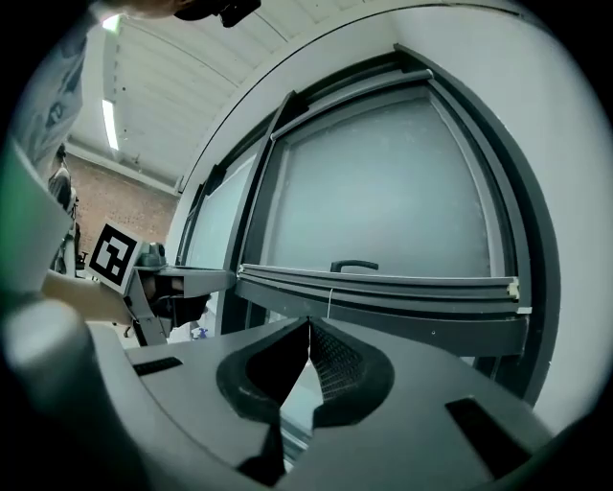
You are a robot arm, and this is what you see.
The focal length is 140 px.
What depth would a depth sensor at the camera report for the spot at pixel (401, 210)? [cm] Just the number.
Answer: 33.4
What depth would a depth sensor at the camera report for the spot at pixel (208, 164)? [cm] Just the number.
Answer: 185.6
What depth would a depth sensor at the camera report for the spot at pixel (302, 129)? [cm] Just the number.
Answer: 62.3
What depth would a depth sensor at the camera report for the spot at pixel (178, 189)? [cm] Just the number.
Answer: 272.1
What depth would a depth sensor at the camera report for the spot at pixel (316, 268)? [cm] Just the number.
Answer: 44.4
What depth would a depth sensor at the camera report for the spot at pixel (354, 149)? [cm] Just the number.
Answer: 47.4
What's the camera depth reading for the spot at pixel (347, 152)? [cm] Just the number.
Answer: 49.1
